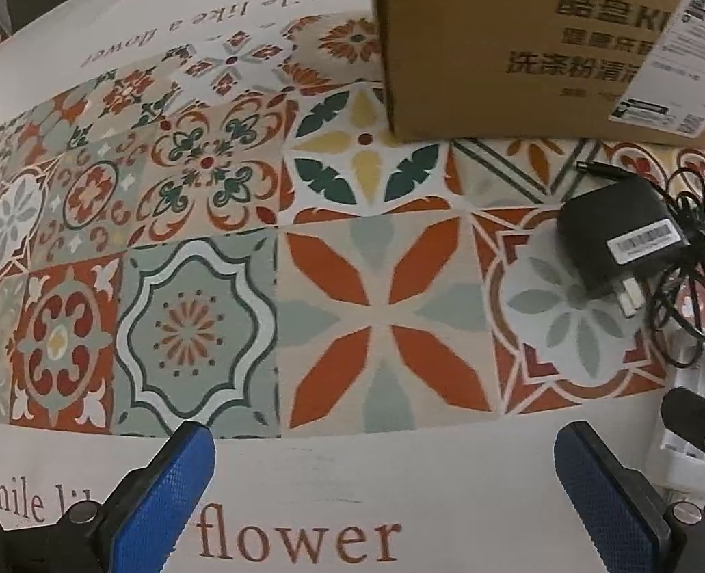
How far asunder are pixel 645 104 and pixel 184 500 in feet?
0.84

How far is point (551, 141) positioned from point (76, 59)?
1.470 ft

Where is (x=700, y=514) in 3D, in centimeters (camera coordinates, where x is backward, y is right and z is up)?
(-5.4, 7.0, -4.6)

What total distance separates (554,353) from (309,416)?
4.32 inches

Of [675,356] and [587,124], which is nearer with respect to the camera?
[675,356]

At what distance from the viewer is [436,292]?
0.602ft

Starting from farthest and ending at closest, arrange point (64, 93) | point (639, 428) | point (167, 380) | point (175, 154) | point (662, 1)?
point (64, 93) → point (175, 154) → point (167, 380) → point (639, 428) → point (662, 1)

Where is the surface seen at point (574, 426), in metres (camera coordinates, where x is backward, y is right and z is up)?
(-0.095, 0.058, -0.037)

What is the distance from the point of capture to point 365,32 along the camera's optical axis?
26.1 cm

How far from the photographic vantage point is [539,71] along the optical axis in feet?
0.52

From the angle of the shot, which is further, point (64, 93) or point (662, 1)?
point (64, 93)

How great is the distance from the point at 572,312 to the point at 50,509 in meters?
0.29

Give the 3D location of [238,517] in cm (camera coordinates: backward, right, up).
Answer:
(-15.7, -5.1, -9.9)

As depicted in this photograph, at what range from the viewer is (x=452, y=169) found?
0.21 metres

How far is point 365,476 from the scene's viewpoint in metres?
0.16

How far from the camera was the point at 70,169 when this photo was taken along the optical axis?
0.25m

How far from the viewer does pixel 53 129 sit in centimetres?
27.8

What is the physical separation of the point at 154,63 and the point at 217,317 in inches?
9.48

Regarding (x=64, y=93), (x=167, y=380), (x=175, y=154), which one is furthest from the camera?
(x=64, y=93)

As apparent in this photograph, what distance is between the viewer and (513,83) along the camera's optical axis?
0.17m

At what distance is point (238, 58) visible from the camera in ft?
0.88

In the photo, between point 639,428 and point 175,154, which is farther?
point 175,154

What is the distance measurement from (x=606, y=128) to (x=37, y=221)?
37.2 cm
